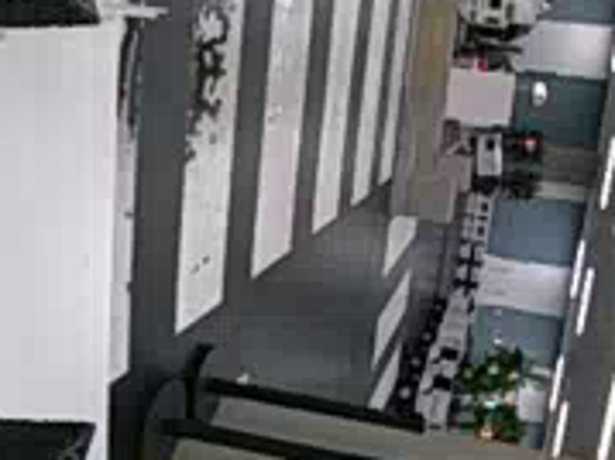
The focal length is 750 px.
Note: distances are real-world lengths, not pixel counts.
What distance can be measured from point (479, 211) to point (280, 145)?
11.783 m

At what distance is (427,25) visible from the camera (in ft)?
22.306

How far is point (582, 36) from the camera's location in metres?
13.559

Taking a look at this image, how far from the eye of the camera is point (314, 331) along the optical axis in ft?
15.329

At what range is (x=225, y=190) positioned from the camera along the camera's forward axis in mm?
2895

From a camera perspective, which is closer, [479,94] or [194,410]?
[194,410]

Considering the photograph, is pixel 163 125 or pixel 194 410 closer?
pixel 163 125

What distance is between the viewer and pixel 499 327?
47.936 feet

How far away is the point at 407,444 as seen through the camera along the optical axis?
3065 mm

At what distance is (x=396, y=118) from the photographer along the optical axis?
6350 mm

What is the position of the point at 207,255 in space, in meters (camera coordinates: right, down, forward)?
(-0.369, 0.096, 2.855)

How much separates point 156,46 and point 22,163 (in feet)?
5.848

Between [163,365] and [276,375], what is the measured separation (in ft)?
4.827

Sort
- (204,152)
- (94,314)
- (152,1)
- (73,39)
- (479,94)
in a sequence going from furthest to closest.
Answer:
(479,94) > (204,152) > (152,1) > (94,314) > (73,39)

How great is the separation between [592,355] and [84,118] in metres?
10.726

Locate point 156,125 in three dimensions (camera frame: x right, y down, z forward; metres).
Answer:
(-0.453, -0.320, 2.300)

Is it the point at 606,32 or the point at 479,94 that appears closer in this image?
the point at 479,94

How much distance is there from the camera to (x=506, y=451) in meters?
3.040

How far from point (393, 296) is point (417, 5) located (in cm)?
298.3

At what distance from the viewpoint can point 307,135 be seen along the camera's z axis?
3839 mm

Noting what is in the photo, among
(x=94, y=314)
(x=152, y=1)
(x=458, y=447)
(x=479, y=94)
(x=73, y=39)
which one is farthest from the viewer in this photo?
(x=479, y=94)

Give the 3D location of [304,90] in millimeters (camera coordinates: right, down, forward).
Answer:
(-10, -679, 3631)

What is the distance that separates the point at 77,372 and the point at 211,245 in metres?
2.233
